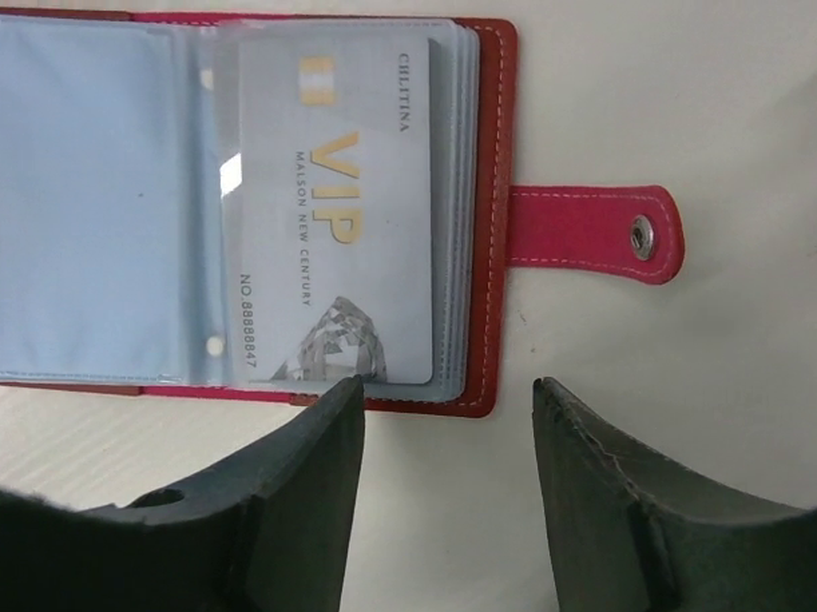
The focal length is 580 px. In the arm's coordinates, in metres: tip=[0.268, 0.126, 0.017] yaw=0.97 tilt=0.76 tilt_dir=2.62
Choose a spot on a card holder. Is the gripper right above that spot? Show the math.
Card holder: pixel (197, 201)
Spot straight below the gripper: (448, 383)
Error right in the image ≈ -0.067 m
Error up in the image ≈ 0.048 m
Image right, in the arm's axes = (cos(yaw), sin(yaw)) = (cos(0.97), sin(0.97)) = (0.565, 0.825)
Image up, in the arm's axes = (-sin(yaw), cos(yaw)) = (-0.825, 0.565)
Move = error right × image right + error up × image up = -0.067 × (0.565, 0.825) + 0.048 × (-0.825, 0.565) = (-0.077, -0.028) m
Goal = tip + move = (0.268, 0.126) + (-0.077, -0.028) = (0.191, 0.098) m
Length of the move = √((-0.077)² + (-0.028)²) = 0.082 m
Lined up (within 0.02 m)? 0.082 ≥ 0.02, so no
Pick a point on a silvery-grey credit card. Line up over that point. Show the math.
Silvery-grey credit card: pixel (337, 214)
Spot straight below the gripper: (448, 383)
Error right in the image ≈ -0.028 m
Error up in the image ≈ 0.044 m
Image right, in the arm's axes = (cos(yaw), sin(yaw)) = (cos(0.97), sin(0.97)) = (0.565, 0.825)
Image up, in the arm's axes = (-sin(yaw), cos(yaw)) = (-0.825, 0.565)
Move = error right × image right + error up × image up = -0.028 × (0.565, 0.825) + 0.044 × (-0.825, 0.565) = (-0.052, 0.002) m
Goal = tip + move = (0.268, 0.126) + (-0.052, 0.002) = (0.216, 0.128) m
Length of the move = √((-0.052)² + 0.002²) = 0.052 m
Lined up before the move (within 0.02 m)? 0.052 ≥ 0.02, so no
